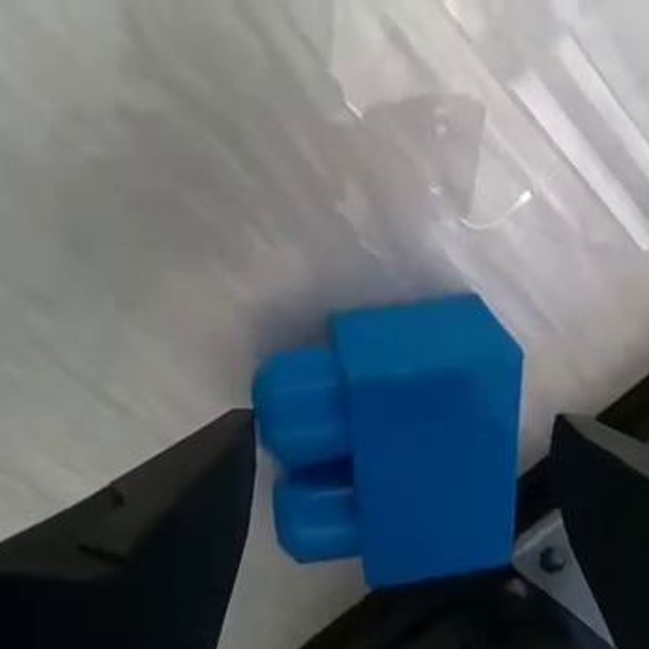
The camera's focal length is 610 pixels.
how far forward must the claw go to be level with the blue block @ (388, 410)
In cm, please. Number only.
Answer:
2.0
